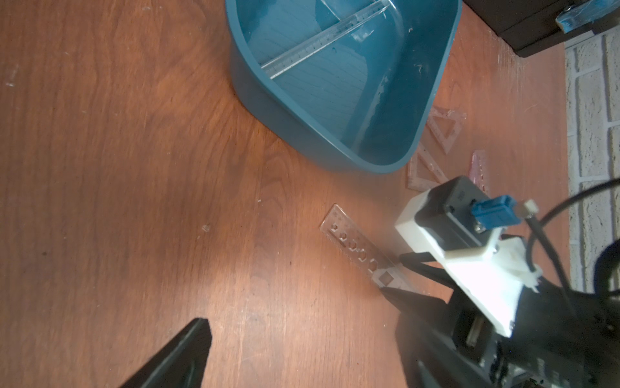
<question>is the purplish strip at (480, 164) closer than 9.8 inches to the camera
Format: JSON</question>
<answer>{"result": false}</answer>
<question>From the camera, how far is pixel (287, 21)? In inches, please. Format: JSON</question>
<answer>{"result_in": 7.9}</answer>
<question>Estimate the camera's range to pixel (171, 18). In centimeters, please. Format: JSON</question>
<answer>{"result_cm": 16.2}</answer>
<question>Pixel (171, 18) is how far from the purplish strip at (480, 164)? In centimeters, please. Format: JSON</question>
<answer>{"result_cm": 42.5}</answer>
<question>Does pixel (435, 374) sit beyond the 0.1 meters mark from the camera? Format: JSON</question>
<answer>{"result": false}</answer>
